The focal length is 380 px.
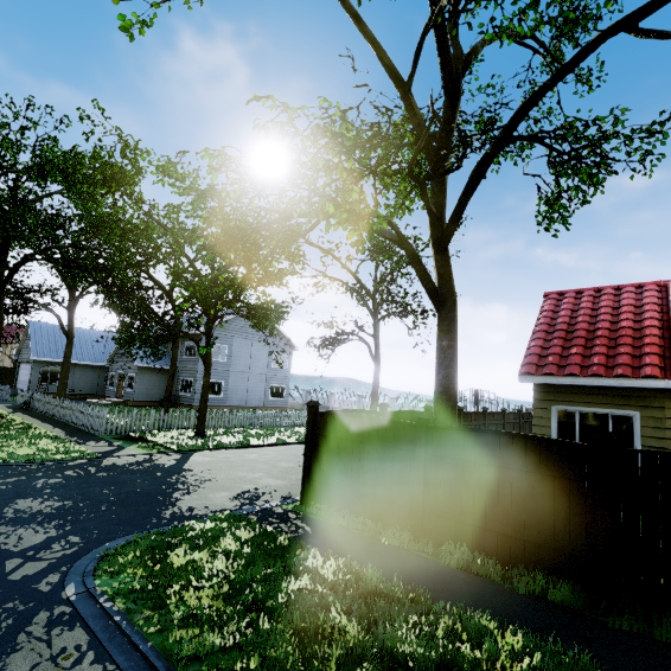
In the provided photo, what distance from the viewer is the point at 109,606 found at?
4.35 metres

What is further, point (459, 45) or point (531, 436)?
point (459, 45)

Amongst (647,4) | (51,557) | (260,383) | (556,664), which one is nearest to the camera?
(556,664)

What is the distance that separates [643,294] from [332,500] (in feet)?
37.6

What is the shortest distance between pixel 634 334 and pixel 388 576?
9.81 meters

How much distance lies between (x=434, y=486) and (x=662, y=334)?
825cm

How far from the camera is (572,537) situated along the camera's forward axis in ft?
17.4

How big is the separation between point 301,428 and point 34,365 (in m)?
25.1

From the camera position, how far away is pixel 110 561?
17.7 ft

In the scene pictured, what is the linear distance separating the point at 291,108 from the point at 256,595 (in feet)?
19.9

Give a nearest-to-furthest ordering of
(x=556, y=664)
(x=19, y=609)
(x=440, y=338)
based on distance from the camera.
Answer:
(x=556, y=664) < (x=19, y=609) < (x=440, y=338)

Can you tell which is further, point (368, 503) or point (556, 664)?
point (368, 503)

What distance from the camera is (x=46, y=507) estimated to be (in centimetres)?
742

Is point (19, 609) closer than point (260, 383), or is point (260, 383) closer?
point (19, 609)

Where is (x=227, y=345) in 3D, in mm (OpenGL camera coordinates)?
(-9263, -927, -32641)

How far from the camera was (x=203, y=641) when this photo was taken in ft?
12.5

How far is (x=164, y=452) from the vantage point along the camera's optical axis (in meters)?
13.7

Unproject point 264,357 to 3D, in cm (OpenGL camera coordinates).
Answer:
(-659, -213, -3565)

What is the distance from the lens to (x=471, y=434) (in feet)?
21.2

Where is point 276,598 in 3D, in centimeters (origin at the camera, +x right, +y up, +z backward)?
(-69, -312, -442)

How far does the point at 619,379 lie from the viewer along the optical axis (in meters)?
9.49

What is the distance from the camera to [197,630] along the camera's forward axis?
4008 millimetres

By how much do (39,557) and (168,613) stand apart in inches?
101
